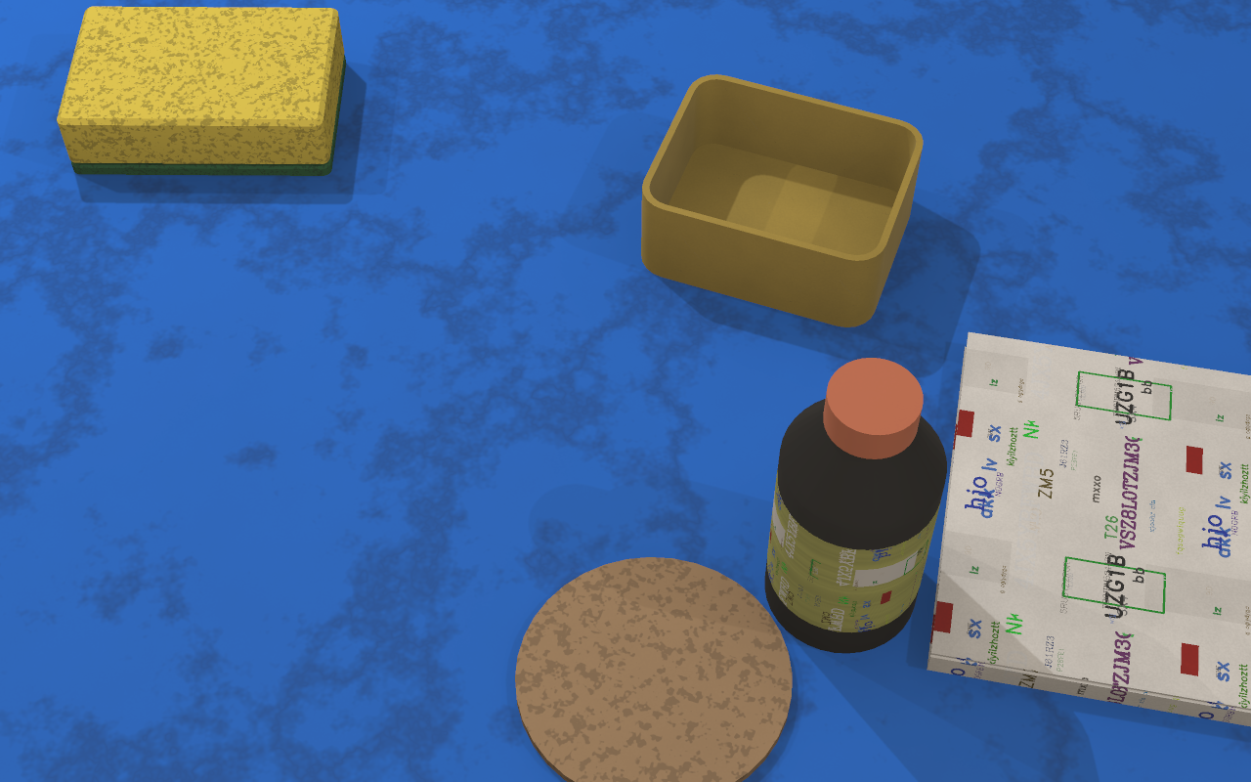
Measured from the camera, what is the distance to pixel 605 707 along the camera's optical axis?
64.5cm

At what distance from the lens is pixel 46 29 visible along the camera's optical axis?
851 millimetres

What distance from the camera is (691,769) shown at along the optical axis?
63.1 centimetres

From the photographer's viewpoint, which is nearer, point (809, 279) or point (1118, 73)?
point (809, 279)

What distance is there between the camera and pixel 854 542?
0.604 metres

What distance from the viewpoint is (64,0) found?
863mm

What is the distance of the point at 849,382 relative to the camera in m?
0.589

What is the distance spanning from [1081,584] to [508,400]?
225 mm

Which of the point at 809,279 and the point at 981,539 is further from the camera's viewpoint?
the point at 809,279

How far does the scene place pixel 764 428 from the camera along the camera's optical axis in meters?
0.720

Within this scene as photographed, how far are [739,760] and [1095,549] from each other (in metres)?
0.153

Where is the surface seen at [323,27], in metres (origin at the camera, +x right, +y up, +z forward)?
(-0.129, 0.155, 0.805)

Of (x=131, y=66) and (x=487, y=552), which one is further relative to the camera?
(x=131, y=66)

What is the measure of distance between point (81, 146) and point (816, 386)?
1.052 ft

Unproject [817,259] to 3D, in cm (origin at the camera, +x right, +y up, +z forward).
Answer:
(7.4, 5.0, 72.3)

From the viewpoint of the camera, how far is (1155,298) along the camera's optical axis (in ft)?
2.490

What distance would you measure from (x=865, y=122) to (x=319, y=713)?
321mm

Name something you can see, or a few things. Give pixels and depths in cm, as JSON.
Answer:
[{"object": "sponge", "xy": [204, 91], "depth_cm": 78.2}, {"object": "coaster", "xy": [653, 675], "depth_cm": 65.2}]
